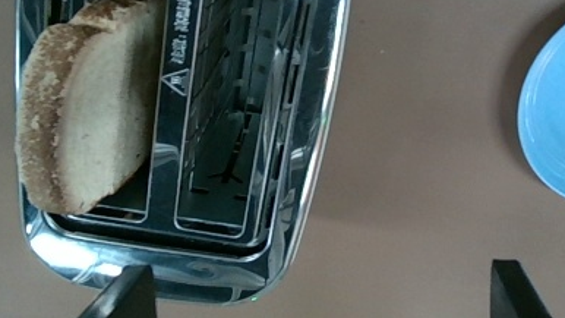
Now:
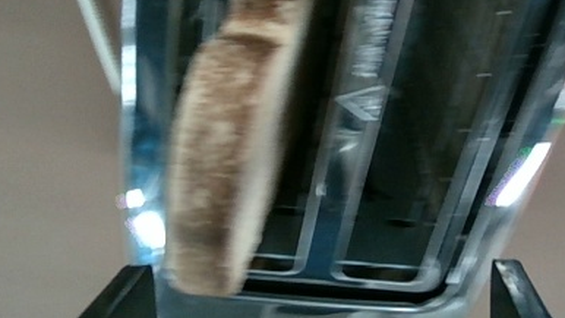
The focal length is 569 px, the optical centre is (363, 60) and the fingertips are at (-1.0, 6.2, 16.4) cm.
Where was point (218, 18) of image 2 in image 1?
[75, 17]
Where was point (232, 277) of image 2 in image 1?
[66, 192]
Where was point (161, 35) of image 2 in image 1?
[37, 28]
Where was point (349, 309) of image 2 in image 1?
[188, 257]
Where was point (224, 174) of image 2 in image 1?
[49, 105]
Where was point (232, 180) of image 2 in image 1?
[55, 111]
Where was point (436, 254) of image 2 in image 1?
[252, 214]
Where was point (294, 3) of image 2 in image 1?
[126, 9]
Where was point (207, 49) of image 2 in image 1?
[50, 28]
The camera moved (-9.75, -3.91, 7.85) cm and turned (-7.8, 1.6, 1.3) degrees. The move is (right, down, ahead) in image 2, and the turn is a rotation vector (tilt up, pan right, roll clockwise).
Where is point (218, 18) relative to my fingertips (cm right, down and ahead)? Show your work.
Same point in image 1: (75, 17)
Lens distortion: small
Without the rotation = (75, 17) rotated by (7.8, -1.6, -1.3) degrees = (47, -56)
Shift in x = 47 - 218 = -171 px
Pixels from centre = 47 - 363 = -316 px
Depth = (focal length * move right - pixels from centre * move ahead) / shift = (569 * (-9.75) - (-316) * 7.85) / (-171) = (-5547.75 - (-2480.6)) / (-171) = -3067.15 / (-171) = 17.9 cm
Right of the camera = (x - centre x) * depth / focal length = (218 - 363) * 17.9 / 569 = -4.6 cm
Down from the camera = (y - centre y) * depth / focal length = (18 - 60) * 17.9 / 569 = -1.3 cm
From the fingertips = (right, down, depth) - fingertips = (-4.6, -1.3, 17.9) - (-1.0, 6.2, 16.4) = (-3.6, -7.5, 1.5) cm
Between the fingers? no
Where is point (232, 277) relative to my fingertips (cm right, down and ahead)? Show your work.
Same point in image 1: (66, 192)
Lens distortion: small
Without the rotation = (66, 192) rotated by (7.8, -1.6, -1.3) degrees = (55, 121)
Shift in x = 55 - 232 = -177 px
Pixels from centre = 55 - 363 = -308 px
Depth = (focal length * move right - pixels from centre * move ahead) / shift = (569 * (-9.75) - (-308) * 7.85) / (-177) = (-5547.75 - (-2417.8)) / (-177) = -3129.95 / (-177) = 17.7 cm
Right of the camera = (x - centre x) * depth / focal length = (232 - 363) * 17.7 / 569 = -4.1 cm
Down from the camera = (y - centre y) * depth / focal length = (277 - 60) * 17.7 / 569 = 6.8 cm
From the fingertips = (right, down, depth) - fingertips = (-4.1, 6.8, 17.7) - (-1.0, 6.2, 16.4) = (-3.1, 0.6, 1.3) cm
Between the fingers? maybe
